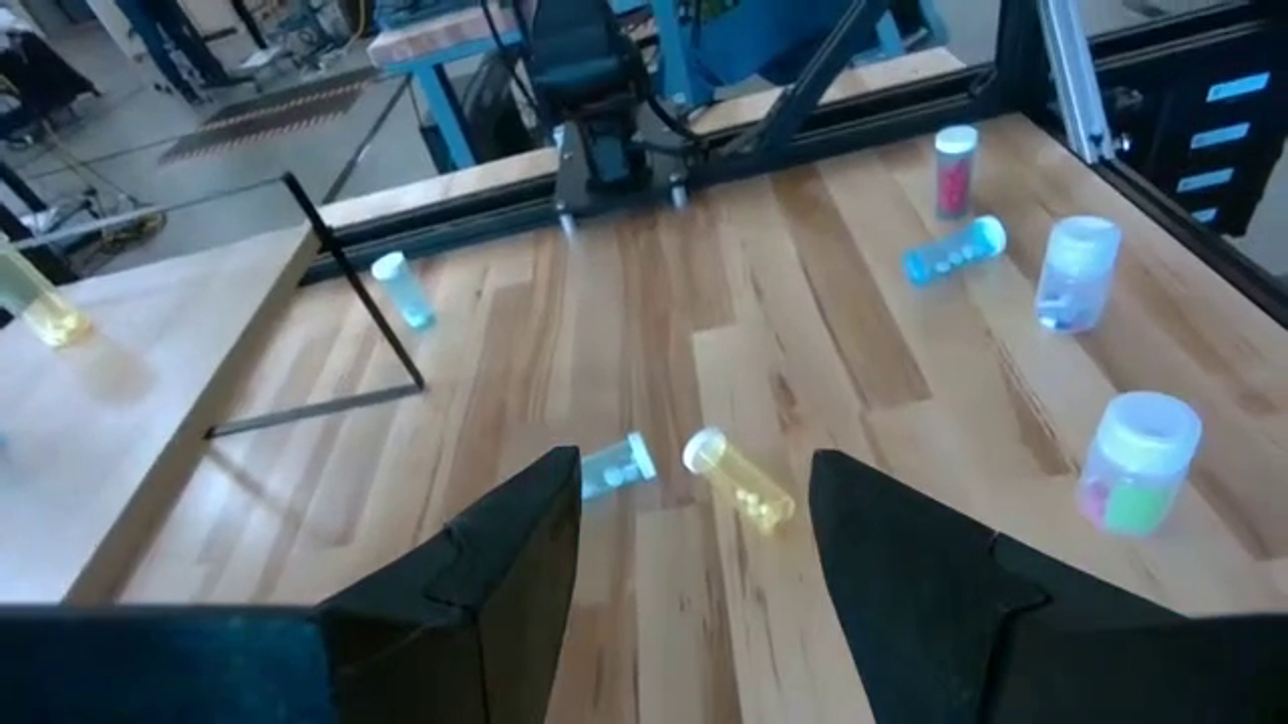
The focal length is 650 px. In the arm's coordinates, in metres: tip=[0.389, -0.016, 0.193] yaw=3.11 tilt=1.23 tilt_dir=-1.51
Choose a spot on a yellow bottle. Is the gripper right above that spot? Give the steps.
Yellow bottle: pixel (41, 308)
Going straight down, the gripper lands: below the image
Error right in the image: about -0.365 m
Error up in the image: about 0.220 m
Image right, in the arm's axes = (cos(yaw), sin(yaw)) = (cos(3.11), sin(3.11)) = (-1.000, 0.032)
Image up, in the arm's axes = (-sin(yaw), cos(yaw)) = (-0.032, -1.000)
Move = error right * image right + error up * image up = -0.365 * (-1.000, 0.032) + 0.220 * (-0.032, -1.000) = (0.358, -0.232) m
New position = tip + move = (0.389, -0.016) + (0.358, -0.232) = (0.747, -0.248) m
Length of the move = sqrt(0.358^2 + (-0.232)^2) = 0.427 m
Lined up (within 0.02 m)? 0.427 >= 0.02, so no
